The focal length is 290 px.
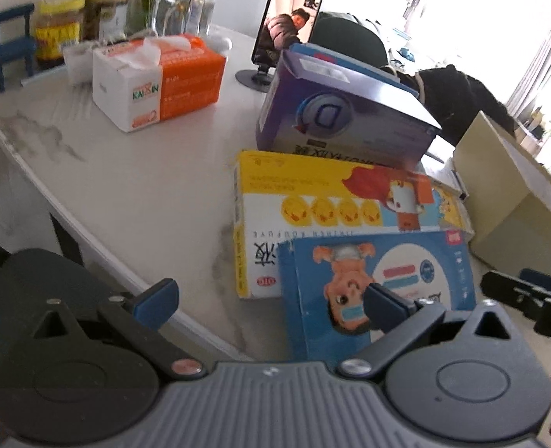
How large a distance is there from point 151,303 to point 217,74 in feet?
0.913

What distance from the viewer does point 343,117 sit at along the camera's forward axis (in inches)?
8.07

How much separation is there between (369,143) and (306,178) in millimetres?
74

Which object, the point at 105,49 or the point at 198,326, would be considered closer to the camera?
the point at 198,326

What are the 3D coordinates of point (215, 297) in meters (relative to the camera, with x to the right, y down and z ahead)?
(-0.040, 0.049, 0.185)

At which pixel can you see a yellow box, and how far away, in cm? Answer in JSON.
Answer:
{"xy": [320, 212], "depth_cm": 19.5}

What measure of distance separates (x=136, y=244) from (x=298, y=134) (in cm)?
14.5

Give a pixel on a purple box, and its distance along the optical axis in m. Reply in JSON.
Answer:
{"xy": [343, 123], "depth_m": 0.209}

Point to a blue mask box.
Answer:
(382, 282)

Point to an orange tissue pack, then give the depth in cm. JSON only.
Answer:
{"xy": [161, 80], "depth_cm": 23.9}

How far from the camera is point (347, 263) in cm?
16.7

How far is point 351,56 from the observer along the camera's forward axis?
1049 millimetres

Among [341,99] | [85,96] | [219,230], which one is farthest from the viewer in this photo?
[85,96]

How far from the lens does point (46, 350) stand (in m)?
0.052

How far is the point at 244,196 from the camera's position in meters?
0.178

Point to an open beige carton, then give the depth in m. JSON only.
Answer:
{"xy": [510, 193], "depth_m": 0.259}

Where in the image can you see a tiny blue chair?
(11, 45)

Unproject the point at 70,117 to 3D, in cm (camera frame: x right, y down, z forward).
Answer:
(-22.5, -11.5, 24.4)

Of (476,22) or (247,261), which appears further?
(476,22)

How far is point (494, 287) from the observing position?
160 mm

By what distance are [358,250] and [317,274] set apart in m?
0.034

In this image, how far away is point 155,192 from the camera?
0.730 ft

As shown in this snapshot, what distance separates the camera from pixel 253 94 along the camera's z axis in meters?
0.383
